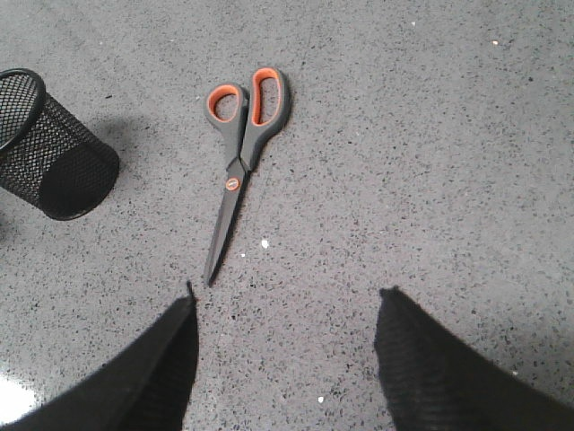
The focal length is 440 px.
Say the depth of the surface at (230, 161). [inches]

13.9

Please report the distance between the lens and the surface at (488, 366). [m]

0.078

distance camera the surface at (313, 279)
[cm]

29.5

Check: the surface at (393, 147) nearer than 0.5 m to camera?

Yes.

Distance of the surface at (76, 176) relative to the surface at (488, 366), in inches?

14.0

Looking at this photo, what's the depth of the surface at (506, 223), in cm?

27.6

